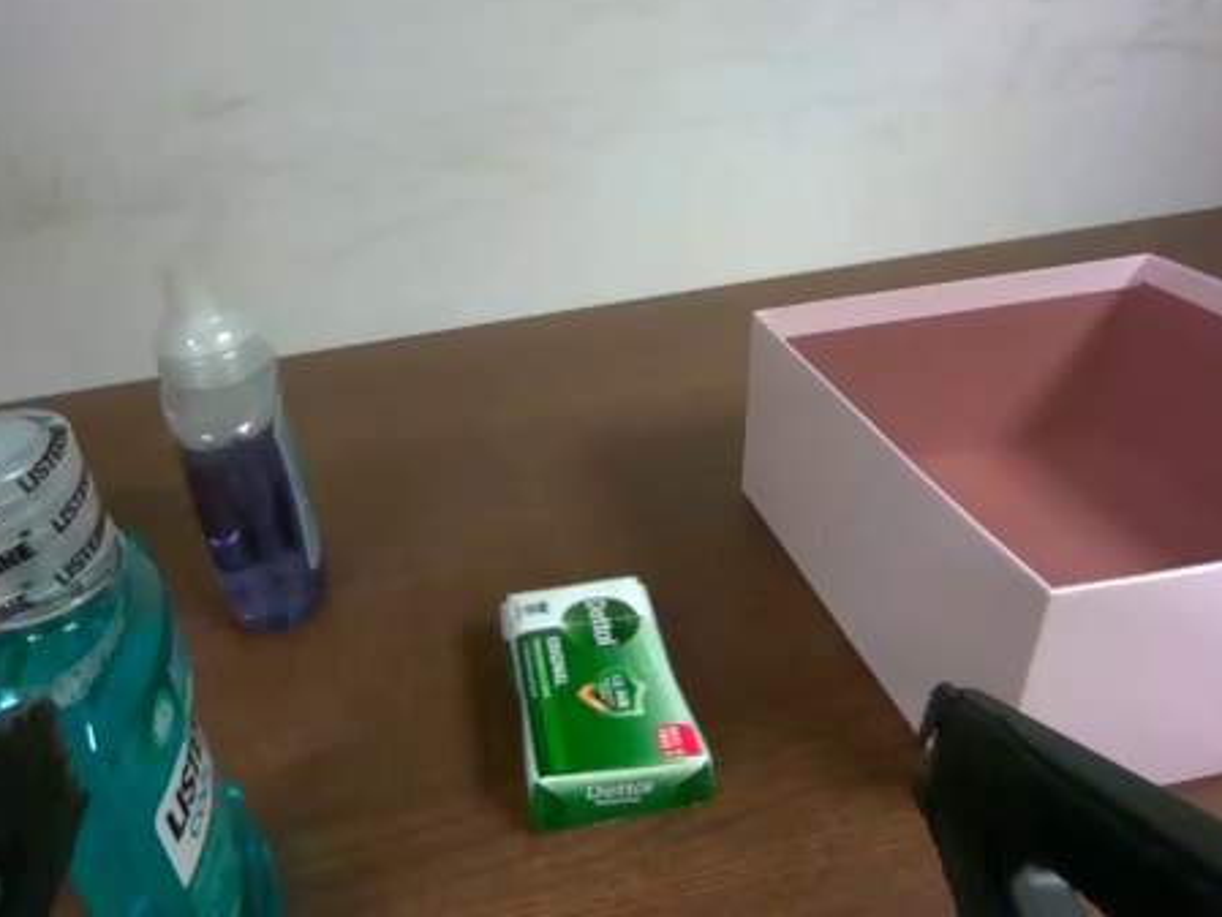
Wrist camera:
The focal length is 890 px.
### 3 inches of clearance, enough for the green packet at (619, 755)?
yes

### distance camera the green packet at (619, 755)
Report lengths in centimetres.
approx. 26.9 centimetres

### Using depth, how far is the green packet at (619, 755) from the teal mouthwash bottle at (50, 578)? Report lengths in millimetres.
approx. 174 millimetres

